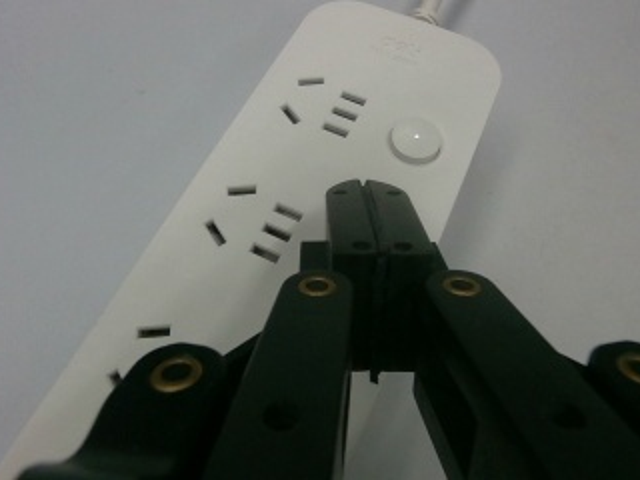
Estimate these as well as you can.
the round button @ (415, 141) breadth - 1.6 centimeters
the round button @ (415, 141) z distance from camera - 12.5 centimeters
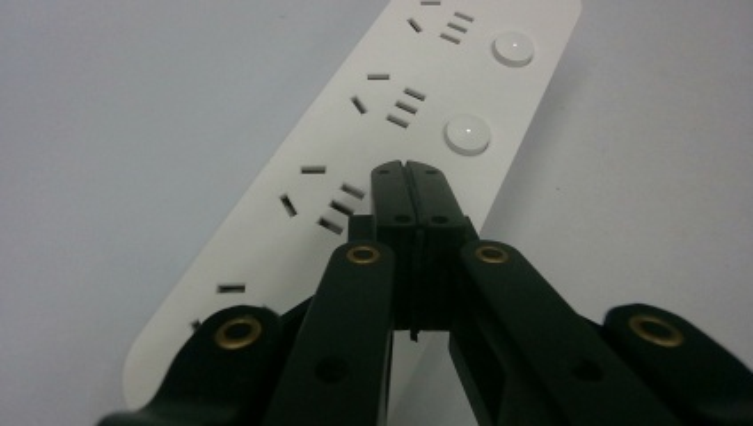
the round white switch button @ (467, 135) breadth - 1.5 centimeters
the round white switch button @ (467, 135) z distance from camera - 12.6 centimeters
